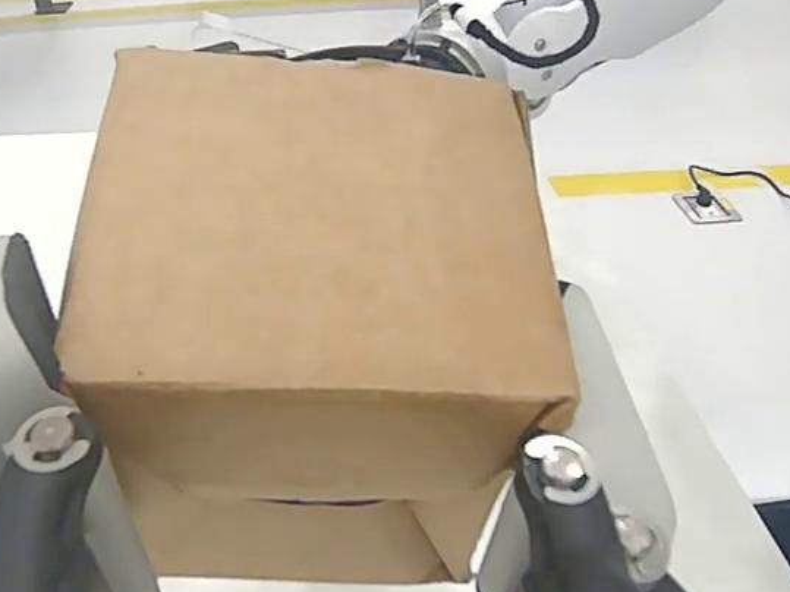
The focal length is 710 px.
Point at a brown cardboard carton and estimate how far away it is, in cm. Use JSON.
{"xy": [293, 170], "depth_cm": 11.8}
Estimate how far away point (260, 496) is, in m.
0.12
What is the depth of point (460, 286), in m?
0.10
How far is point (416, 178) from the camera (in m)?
0.12
